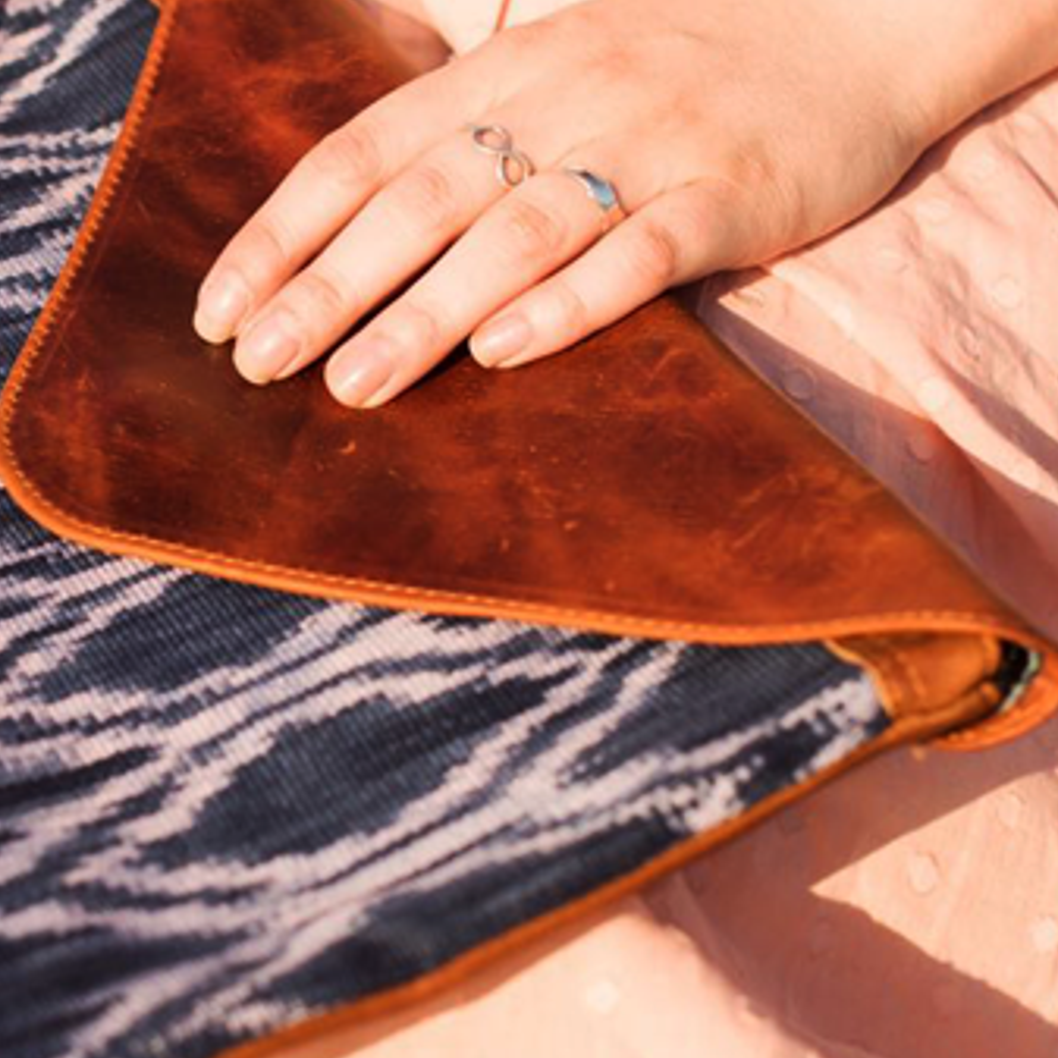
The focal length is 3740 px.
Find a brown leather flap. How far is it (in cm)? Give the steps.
Pixel: (453, 450)
Edges: (95, 205), (1028, 723)
Span in the image = sqrt((1028 - 95)^2 + (723 - 205)^2) = 1067 px
Actual span: about 21.6 cm
Depth = focal length * actual span / span in the image = 3740 * 21.6 / 1067 = 75.7 cm
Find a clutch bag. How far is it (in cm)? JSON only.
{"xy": [167, 541], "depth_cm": 74.8}
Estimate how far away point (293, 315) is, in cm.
78.4
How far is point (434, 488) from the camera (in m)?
0.751
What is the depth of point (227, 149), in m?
0.843
